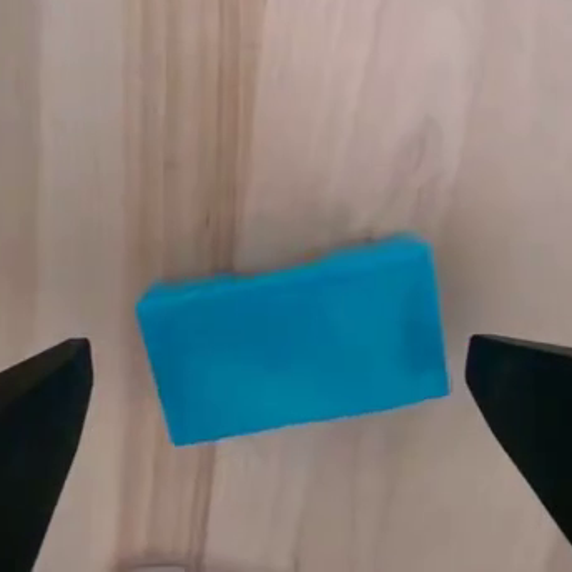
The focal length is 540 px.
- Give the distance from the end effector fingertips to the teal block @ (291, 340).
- About 0.5 cm from the teal block @ (291, 340).
